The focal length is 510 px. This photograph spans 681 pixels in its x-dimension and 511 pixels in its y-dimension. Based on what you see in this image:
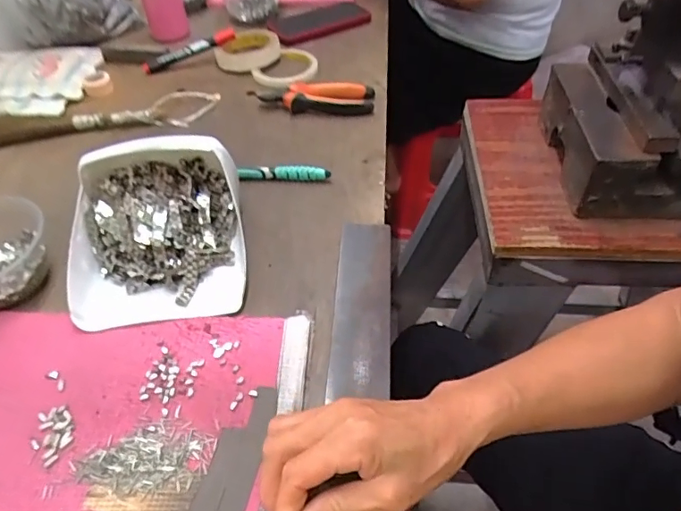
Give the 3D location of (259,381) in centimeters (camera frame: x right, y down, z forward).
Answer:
(-6.3, 9.7, 39.2)

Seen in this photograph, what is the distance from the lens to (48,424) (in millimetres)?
372

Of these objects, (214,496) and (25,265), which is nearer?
(214,496)

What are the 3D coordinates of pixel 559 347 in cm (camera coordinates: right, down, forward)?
(16.0, 6.8, 37.0)

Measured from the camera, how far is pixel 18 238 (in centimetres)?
50.3

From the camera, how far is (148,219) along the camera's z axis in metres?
0.469

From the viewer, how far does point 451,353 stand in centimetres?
62.4

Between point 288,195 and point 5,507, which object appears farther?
point 288,195

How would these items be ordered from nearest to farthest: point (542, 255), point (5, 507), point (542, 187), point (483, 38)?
point (5, 507), point (542, 255), point (542, 187), point (483, 38)

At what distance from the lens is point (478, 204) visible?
0.626m

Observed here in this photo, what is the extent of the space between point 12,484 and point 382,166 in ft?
1.468

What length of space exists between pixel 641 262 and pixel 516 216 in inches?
5.44

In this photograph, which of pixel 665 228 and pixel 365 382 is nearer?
pixel 365 382

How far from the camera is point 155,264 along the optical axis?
0.460 meters

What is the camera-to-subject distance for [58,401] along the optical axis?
386 mm

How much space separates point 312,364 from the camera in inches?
16.12

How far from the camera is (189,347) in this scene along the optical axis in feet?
1.359

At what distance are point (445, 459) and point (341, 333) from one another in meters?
0.154

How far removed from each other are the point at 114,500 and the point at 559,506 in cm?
42.3

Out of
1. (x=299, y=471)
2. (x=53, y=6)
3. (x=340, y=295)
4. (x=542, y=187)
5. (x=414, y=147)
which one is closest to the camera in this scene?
(x=299, y=471)

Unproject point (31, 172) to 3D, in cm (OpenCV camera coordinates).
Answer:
(-35.2, -9.4, 57.6)

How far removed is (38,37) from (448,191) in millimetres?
695

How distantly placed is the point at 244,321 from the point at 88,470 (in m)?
0.154
